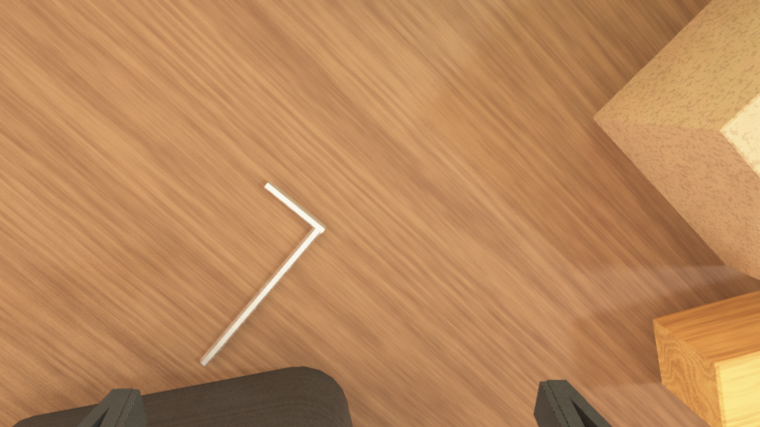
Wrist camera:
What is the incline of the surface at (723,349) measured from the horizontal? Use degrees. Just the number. 90
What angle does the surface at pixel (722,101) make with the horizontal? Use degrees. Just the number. 90
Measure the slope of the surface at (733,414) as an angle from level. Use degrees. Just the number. 0
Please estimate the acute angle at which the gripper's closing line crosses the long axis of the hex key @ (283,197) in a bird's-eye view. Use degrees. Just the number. 49
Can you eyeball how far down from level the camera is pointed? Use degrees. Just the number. 77
